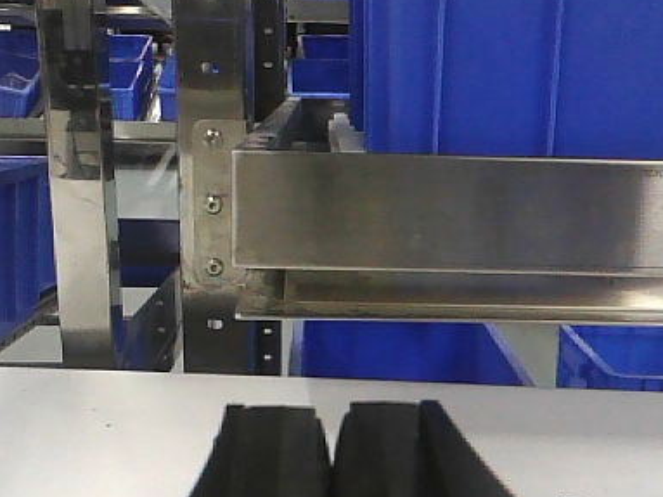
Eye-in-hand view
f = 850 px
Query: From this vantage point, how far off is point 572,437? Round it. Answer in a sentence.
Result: The range from the camera to point 572,437 is 54 cm.
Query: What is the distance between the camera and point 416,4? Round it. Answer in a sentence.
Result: From the viewpoint of this photo, point 416,4 is 49 cm away.
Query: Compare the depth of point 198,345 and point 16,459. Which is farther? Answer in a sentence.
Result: In this photo, of point 198,345 and point 16,459, the more distant one is point 198,345.
